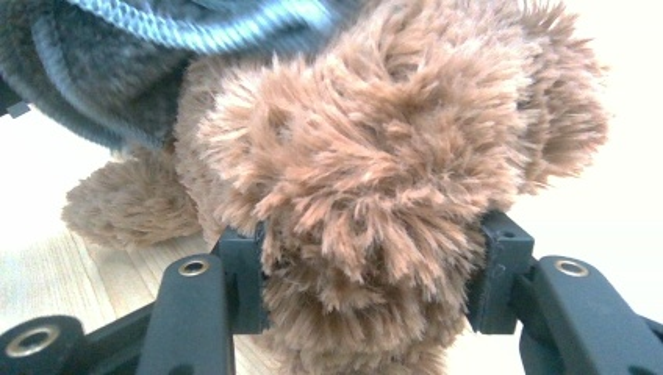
Compare pixel (x=91, y=150) with the toy at pixel (x=376, y=180): which one is closer to the camera?
=> the toy at pixel (x=376, y=180)
Compare pixel (x=519, y=247) with pixel (x=646, y=249): which one is closer to the camera?
=> pixel (x=519, y=247)
Compare pixel (x=590, y=197) with pixel (x=344, y=236): which one is closer to the camera?
=> pixel (x=344, y=236)
Tell me the distance between pixel (x=590, y=197) and the toy at pixel (x=376, y=180).
=> 140mm
What's the z-distance of pixel (x=222, y=114) from the camera?
=> 82mm
i need the depth for pixel (x=473, y=119)
=> 74mm
Please determine how far apart pixel (x=646, y=249) and pixel (x=519, y=247) are.
=> 105mm
Distance between pixel (x=222, y=114) and pixel (x=91, y=150) please
=> 294mm
